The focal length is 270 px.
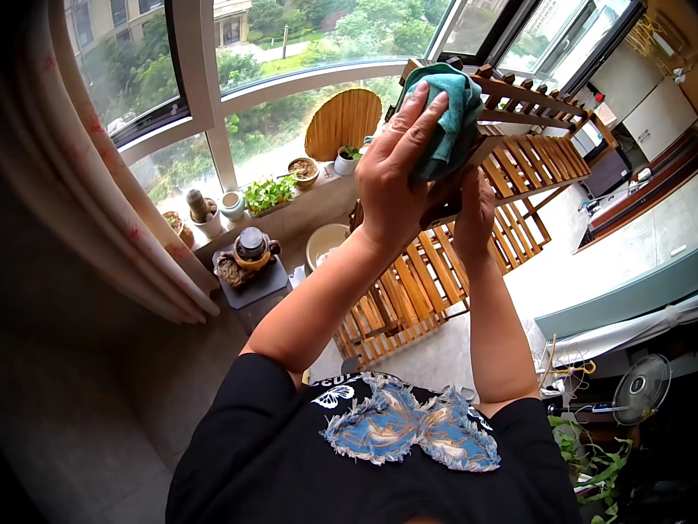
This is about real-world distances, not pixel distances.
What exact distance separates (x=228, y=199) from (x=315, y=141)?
47.0 centimetres

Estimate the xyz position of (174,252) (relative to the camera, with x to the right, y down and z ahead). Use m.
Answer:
(-0.713, -0.035, 0.921)

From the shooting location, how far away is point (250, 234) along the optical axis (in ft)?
2.918

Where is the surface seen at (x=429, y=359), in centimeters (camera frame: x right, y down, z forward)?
(48.2, 59.2, 149.4)

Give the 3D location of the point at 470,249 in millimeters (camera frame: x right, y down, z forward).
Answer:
(143, -14, 293)

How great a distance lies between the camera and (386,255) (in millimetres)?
284

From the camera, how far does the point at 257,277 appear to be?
1.043 metres

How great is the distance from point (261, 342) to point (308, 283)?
100 mm

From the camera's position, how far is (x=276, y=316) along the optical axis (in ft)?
1.038

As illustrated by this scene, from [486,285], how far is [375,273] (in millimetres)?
140

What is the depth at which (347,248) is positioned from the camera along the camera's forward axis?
0.976ft

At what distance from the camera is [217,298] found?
133.3 cm

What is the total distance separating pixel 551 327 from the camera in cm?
166.4

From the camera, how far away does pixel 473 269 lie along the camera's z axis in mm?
303

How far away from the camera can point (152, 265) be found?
768 millimetres
